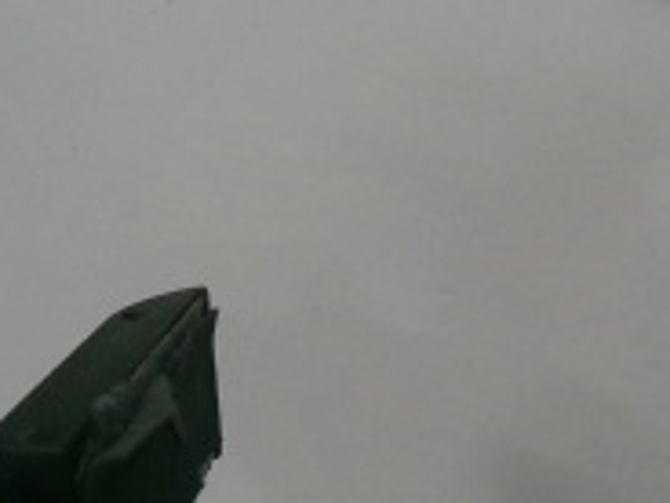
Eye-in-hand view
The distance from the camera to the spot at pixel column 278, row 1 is 8.9 inches.
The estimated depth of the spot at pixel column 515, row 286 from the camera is 6.6 inches.
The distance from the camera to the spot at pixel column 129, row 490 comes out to 2.9 inches.
